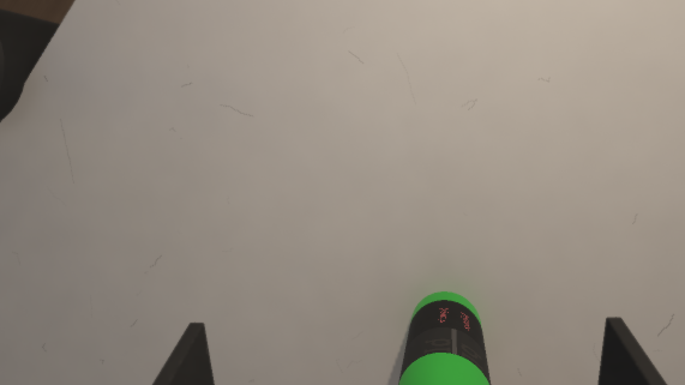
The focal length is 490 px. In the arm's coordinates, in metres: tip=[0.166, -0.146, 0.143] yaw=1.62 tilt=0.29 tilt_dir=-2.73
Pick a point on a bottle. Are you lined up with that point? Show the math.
Bottle: pixel (444, 368)
Going straight down, the gripper lands at: (434, 203)
Offset right in the image ≈ 0.006 m
Offset up in the image ≈ -0.055 m
Image right, in the arm's axes = (cos(yaw), sin(yaw)) = (cos(1.62), sin(1.62)) = (-0.049, 0.999)
Image up, in the arm's axes = (-sin(yaw), cos(yaw)) = (-0.999, -0.049)
Move = offset right × image right + offset up × image up = 0.006 × (-0.049, 0.999) + (-0.055) × (-0.999, -0.049) = (0.055, 0.009) m
Target = tip + move = (0.166, -0.146) + (0.055, 0.009) = (0.221, -0.137) m
Distance to move = √(0.055² + 0.009²) = 0.056 m
Lined up (within 0.02 m)? 0.056 ≥ 0.02, so no
